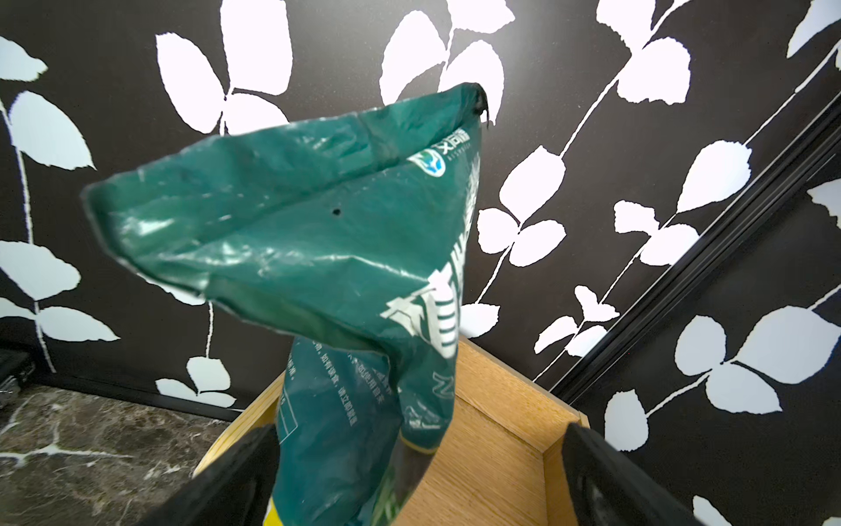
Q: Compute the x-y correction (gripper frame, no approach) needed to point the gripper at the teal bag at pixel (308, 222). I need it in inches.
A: Left: 1.3in / up: 2.4in.
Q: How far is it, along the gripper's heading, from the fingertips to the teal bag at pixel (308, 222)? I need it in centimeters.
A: Roughly 1.9cm.
